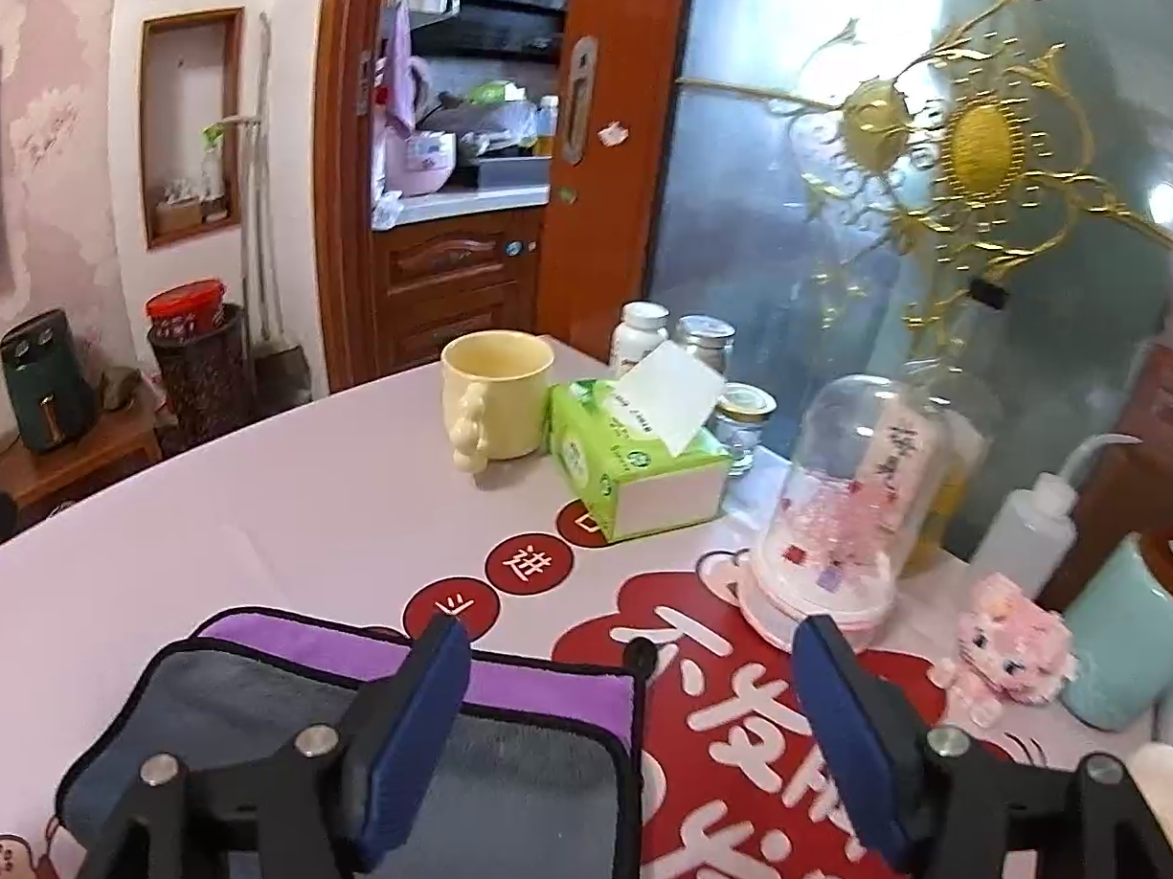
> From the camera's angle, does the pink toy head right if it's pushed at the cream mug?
No.
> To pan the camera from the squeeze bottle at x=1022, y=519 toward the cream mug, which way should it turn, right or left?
Left.
